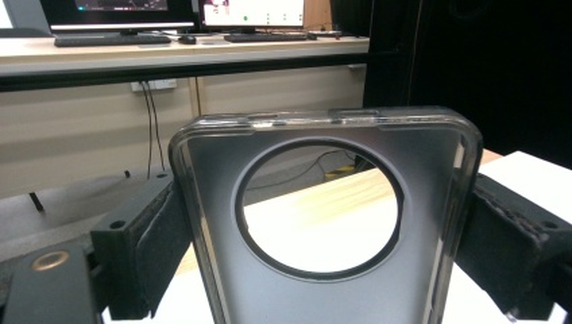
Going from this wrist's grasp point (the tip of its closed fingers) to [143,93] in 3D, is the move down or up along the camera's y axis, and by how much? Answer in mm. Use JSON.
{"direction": "up", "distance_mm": 288}

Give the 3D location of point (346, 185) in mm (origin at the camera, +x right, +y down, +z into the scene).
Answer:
(97, 39, 474)

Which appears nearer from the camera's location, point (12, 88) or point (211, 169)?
point (211, 169)

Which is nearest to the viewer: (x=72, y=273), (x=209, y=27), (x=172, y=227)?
(x=72, y=273)

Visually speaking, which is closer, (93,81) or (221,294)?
(221,294)

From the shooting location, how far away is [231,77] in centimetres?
141.9

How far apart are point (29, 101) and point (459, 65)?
174.6 cm

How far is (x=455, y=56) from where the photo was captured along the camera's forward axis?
1.349 m

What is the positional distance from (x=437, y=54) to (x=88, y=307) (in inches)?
64.45

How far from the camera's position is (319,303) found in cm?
9.2

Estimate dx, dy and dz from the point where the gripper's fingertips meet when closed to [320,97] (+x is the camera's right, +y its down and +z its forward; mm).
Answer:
(197, -395, 1664)

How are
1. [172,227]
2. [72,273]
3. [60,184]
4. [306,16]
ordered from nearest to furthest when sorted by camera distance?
1. [72,273]
2. [172,227]
3. [60,184]
4. [306,16]

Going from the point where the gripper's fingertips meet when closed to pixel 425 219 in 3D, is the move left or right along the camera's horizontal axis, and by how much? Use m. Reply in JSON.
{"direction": "right", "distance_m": 0.028}

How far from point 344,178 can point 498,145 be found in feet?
3.748

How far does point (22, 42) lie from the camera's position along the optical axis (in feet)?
3.895

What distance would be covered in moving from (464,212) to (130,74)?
0.925 metres

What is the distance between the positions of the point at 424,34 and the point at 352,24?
0.795 m

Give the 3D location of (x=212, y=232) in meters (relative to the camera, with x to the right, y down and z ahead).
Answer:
(-0.021, 0.021, 0.084)

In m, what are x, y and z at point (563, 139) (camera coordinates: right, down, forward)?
(1.035, -0.082, 1.086)

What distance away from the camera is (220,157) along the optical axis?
0.253 ft

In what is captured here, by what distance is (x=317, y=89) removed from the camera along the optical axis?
1.738 meters

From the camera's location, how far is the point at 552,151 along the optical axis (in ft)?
3.672

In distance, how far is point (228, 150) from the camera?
77 mm

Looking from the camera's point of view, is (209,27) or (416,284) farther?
(209,27)

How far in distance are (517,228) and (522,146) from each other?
146.8 cm

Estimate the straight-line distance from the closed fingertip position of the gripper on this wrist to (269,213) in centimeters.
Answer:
29.6

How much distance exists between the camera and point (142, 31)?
4.682 ft
